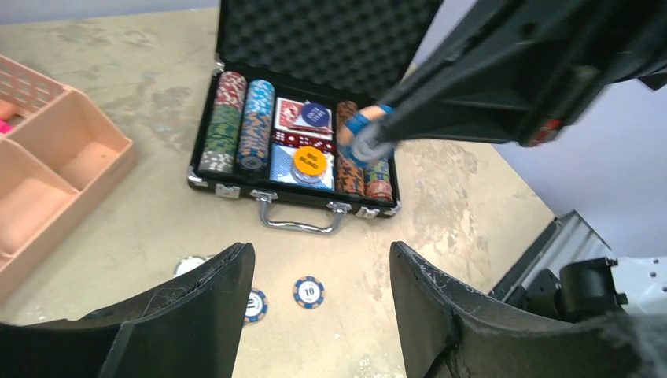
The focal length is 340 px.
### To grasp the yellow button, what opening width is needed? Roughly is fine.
Probably around 5 cm.

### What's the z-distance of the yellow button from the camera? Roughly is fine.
Somewhere near 48 cm.

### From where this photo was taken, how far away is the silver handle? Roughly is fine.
Estimated at 43 cm.

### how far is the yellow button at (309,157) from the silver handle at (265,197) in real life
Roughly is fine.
I get 9 cm.

